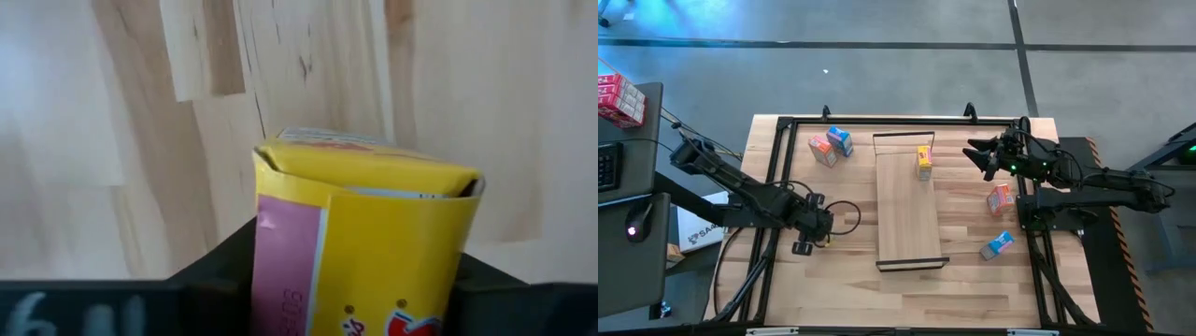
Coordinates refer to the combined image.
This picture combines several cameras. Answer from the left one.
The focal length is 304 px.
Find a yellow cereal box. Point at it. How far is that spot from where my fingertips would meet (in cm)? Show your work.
Where the fingertips would meet: pixel (328, 223), depth ≈ 11.0 cm
Yellow cereal box: pixel (364, 244), depth ≈ 5.5 cm
Forward = object depth - fingertip depth = 5.5 - 11.0 = -5.5 cm
Right of the fingertips ≈ 0.1 cm
Down from the fingertips ≈ -0.6 cm
Total distance = sqrt(forward^2 + right^2 + down^2) = sqrt((-5.5)^2 + 0.1^2 + (-0.6)^2) = 5.5 cm
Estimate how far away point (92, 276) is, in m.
0.210
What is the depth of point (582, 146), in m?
0.186
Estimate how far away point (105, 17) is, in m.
0.183
